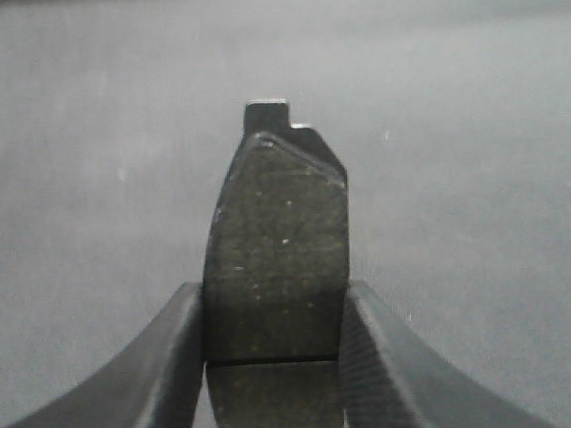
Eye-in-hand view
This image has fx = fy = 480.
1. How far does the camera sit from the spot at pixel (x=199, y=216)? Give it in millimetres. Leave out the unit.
423
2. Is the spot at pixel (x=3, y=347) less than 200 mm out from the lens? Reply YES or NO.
NO
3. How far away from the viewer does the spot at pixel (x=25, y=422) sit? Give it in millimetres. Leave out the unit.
68
